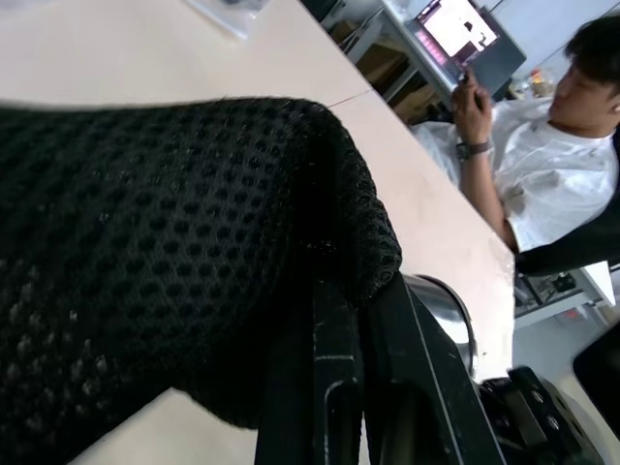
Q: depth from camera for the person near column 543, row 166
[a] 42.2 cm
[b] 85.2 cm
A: [b] 85.2 cm
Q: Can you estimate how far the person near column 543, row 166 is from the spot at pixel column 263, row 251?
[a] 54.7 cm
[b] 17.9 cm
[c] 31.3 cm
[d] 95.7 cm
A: [d] 95.7 cm
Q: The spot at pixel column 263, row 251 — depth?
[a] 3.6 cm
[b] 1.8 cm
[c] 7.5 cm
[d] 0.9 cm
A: [c] 7.5 cm
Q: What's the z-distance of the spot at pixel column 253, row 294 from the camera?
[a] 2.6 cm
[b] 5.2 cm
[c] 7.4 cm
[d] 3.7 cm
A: [c] 7.4 cm
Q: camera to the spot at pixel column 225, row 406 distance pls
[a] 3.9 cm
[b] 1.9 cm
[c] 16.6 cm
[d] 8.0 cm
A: [d] 8.0 cm
